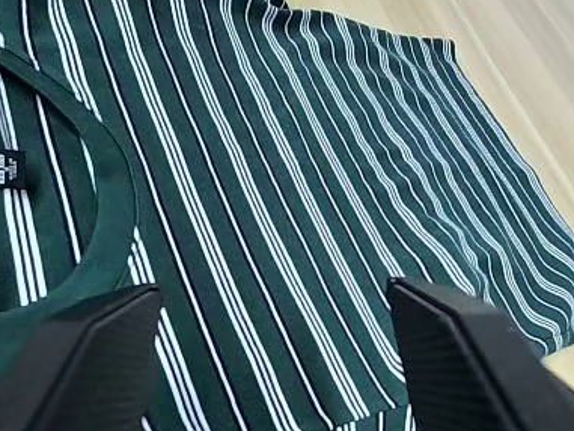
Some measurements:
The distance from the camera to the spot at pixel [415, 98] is 34.9 centimeters.
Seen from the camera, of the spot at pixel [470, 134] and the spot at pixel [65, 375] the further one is the spot at pixel [470, 134].
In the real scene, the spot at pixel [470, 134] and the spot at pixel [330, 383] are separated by 25.0 centimeters, point to point.
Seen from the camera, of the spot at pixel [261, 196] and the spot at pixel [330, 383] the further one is the spot at pixel [261, 196].
